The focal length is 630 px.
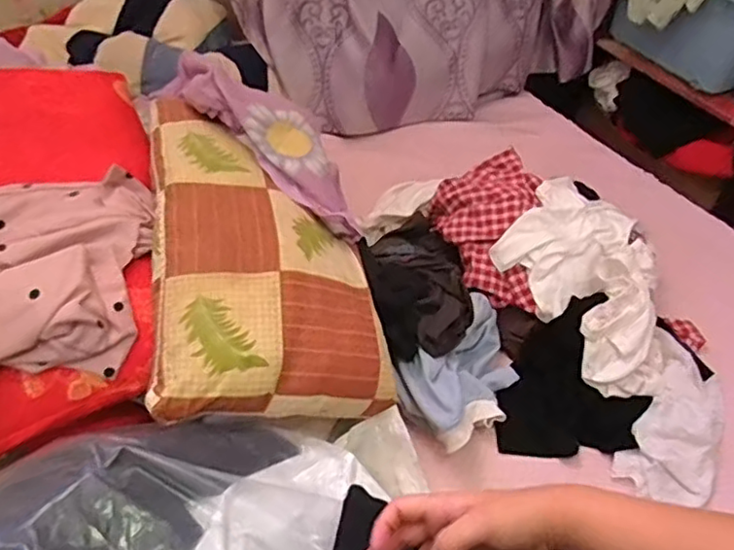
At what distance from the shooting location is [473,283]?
108.1 centimetres

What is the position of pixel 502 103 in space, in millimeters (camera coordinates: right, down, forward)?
(343, -435, 1585)

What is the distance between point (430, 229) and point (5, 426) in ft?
2.420

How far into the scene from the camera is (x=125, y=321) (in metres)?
0.809

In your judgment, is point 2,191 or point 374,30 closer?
point 2,191

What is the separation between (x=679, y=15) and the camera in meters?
1.523

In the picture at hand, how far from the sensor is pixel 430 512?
454 millimetres

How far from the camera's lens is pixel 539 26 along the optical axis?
1612 millimetres

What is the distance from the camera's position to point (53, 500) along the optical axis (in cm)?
59.7

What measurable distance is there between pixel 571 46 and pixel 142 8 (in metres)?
1.085

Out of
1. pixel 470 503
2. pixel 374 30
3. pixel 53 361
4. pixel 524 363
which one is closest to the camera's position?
pixel 470 503

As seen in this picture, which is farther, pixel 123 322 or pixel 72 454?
pixel 123 322

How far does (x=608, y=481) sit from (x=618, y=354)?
0.194 meters

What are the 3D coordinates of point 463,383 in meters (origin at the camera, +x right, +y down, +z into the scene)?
(0.148, 0.166, 0.960)

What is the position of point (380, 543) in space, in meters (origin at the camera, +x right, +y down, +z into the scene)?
(0.010, 0.197, 0.460)

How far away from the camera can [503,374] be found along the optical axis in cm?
101.7

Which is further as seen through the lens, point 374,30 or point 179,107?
point 374,30

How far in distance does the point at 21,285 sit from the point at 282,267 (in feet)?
1.035

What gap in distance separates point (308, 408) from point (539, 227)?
515 millimetres

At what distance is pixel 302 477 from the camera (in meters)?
0.750

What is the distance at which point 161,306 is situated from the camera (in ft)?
2.615

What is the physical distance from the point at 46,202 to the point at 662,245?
1.203 meters

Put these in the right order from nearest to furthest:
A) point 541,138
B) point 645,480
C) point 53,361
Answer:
point 53,361, point 645,480, point 541,138
